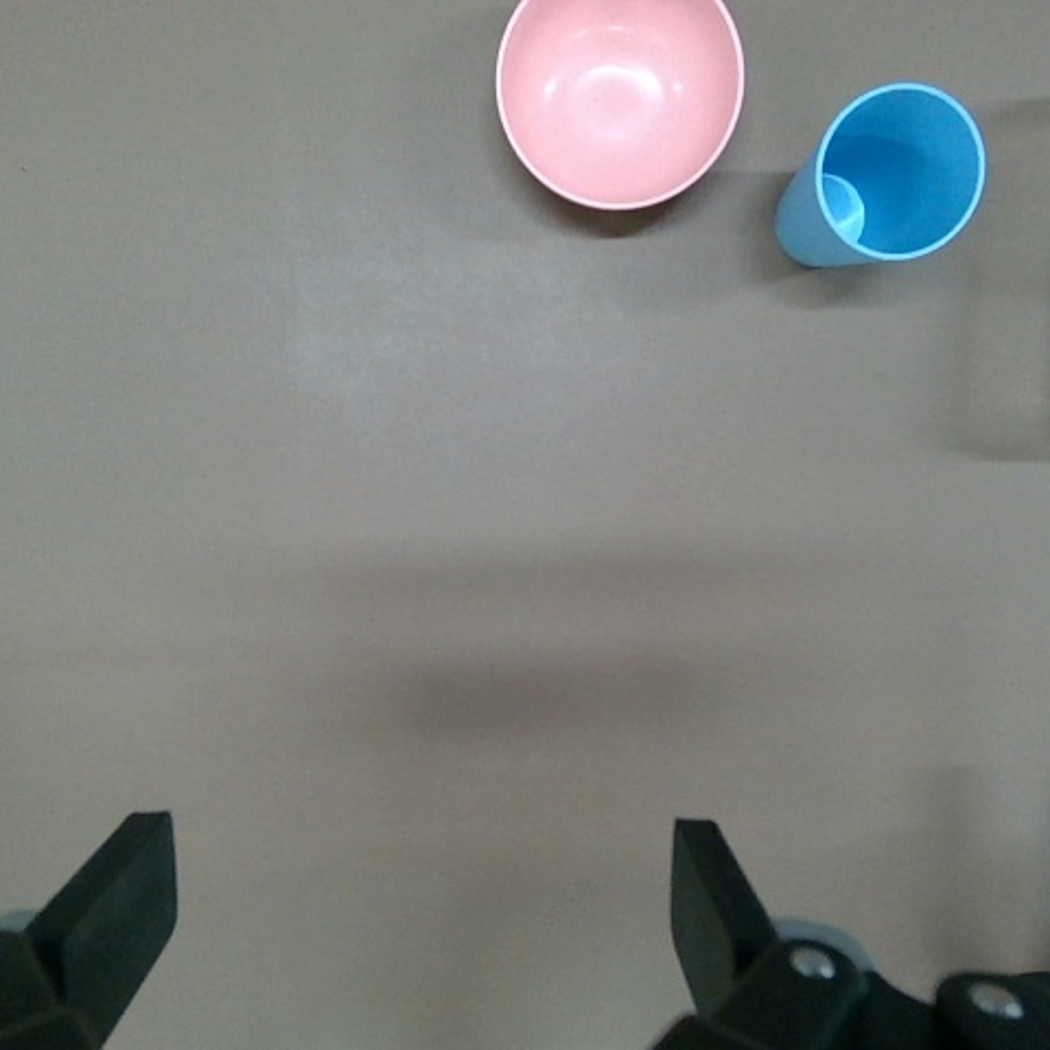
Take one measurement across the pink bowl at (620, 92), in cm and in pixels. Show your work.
Physical size ≈ 13.3 cm
Opposite edges: (499, 105), (740, 105)
Size in pixels = 740 − 499 = 241 px
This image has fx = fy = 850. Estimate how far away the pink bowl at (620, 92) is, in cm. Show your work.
Distance = focal length × physical size / size in pixels = 850 × 13.3 / 241 = 46.9 cm
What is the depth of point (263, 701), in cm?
56.3
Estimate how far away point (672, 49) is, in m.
0.482
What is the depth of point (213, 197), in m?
0.521
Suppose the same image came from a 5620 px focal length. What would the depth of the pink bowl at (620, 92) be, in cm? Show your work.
Distance = focal length × physical size / size in pixels = 5620 × 13.3 / 241 = 310.1 cm
